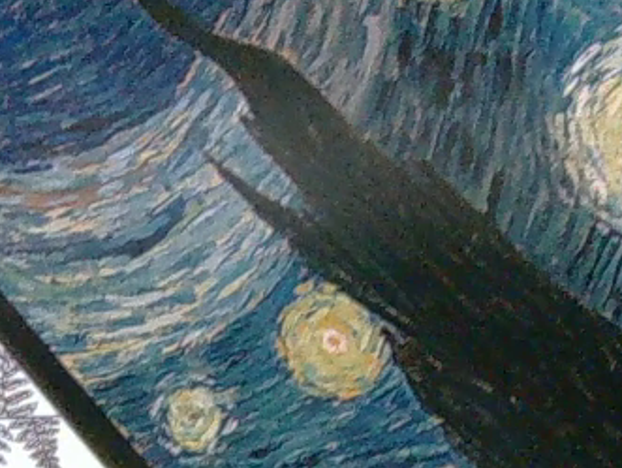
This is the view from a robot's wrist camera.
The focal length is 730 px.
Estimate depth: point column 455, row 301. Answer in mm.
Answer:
99 millimetres
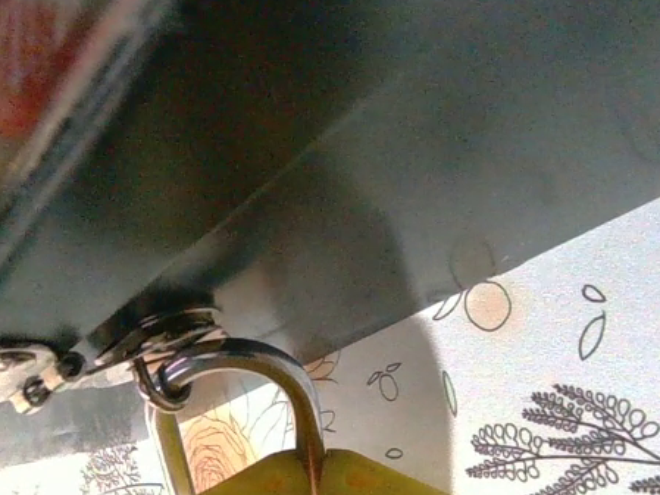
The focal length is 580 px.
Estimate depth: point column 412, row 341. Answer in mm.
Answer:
116 millimetres
